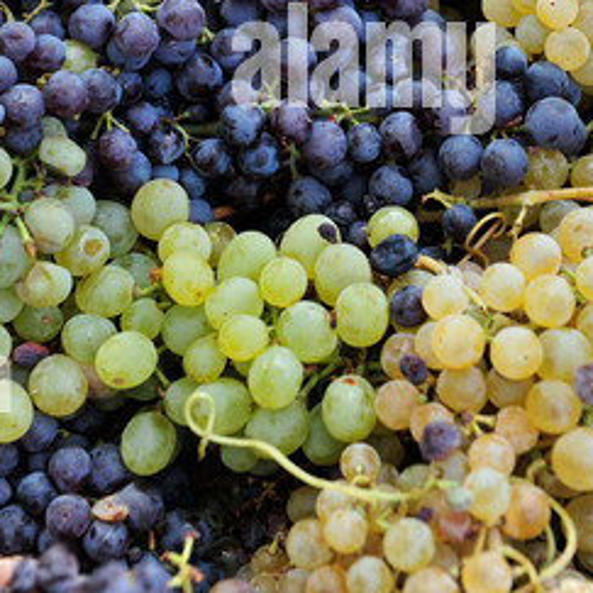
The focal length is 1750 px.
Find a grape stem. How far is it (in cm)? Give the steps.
Position in the image: (286, 462)
Endpoints: (186, 418), (455, 484)
Apparent size = √((455 - 186)² + (484 - 418)²) = 277 px
Actual size ≈ 6.8 cm
Distance from the camera = focal length · actual size / apparent size = 1750 · 6.8 / 277 = 43.0 cm
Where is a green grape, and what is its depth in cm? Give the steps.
Position in the image: (350, 408)
Endpoints: (350, 377), (350, 440)
Apparent size = 440 - 377 = 63 px
Actual size ≈ 1.6 cm
Distance from the camera = focal length · actual size / apparent size = 1750 · 1.6 / 63 = 44.4 cm
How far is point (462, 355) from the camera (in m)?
0.429
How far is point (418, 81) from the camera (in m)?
0.495
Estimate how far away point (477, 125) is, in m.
0.482
